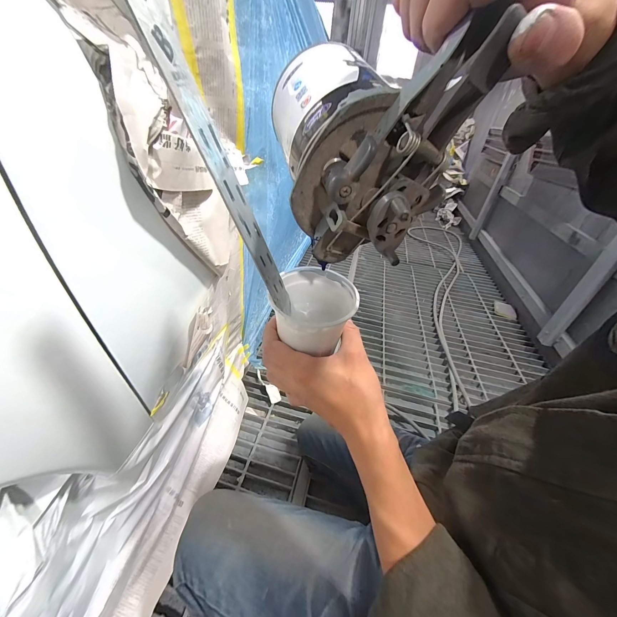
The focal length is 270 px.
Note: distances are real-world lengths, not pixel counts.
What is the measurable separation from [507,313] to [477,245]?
2.527 feet

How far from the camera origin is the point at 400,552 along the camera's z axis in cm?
19.4

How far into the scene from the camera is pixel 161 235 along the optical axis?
36.5 centimetres

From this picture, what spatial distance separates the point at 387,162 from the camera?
0.593 ft

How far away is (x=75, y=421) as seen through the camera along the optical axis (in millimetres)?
288

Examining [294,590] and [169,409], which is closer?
[294,590]

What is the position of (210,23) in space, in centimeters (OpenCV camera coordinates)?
(-12.2, -35.6, 33.6)

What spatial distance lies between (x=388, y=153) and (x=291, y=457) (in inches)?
31.24

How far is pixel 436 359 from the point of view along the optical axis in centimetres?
112.4

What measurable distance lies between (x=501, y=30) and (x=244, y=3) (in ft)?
1.389

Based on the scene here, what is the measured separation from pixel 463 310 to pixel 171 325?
56.68 inches

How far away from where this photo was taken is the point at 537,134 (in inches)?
10.84

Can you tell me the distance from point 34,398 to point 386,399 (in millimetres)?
910

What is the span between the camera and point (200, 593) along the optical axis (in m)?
0.337

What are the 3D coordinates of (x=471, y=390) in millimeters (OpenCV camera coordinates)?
(607, 306, 1001)

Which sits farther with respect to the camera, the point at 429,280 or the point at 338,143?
the point at 429,280

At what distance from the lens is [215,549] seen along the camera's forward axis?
35.3 cm

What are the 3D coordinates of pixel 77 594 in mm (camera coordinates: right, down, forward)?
(-303, 376, 353)

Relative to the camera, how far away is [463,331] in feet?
4.234

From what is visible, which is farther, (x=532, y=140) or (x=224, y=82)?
(x=224, y=82)

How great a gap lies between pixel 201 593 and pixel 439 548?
325 mm

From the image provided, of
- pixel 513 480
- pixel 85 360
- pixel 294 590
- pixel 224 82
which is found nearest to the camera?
pixel 513 480

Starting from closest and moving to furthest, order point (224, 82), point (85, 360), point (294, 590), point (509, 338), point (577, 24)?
point (577, 24) < point (85, 360) < point (294, 590) < point (224, 82) < point (509, 338)
